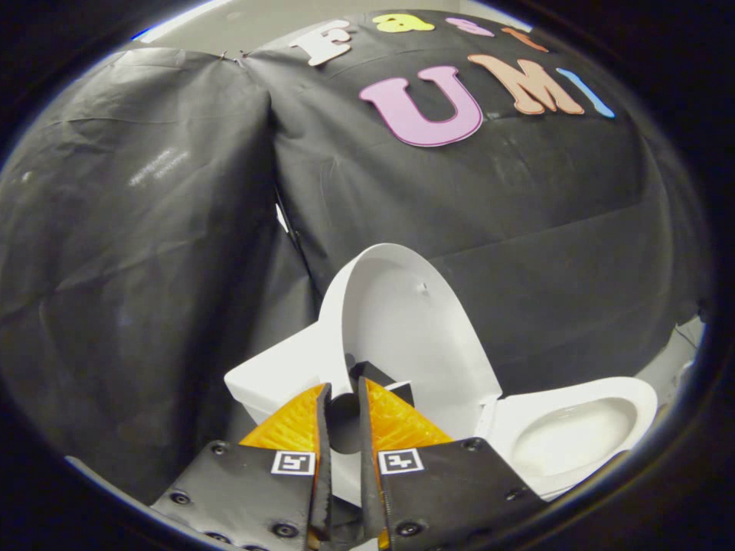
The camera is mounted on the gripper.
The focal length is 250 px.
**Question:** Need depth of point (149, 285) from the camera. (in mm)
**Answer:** 280 mm from the camera.

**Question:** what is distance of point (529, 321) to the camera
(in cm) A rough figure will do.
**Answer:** Depth: 56 cm.

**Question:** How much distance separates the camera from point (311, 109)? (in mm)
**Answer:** 575 mm or so.

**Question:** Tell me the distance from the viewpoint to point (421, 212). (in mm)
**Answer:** It's 584 mm away.

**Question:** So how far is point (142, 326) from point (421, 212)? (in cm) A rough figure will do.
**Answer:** Straight line: 63 cm.

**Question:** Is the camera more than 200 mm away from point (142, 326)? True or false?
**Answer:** True

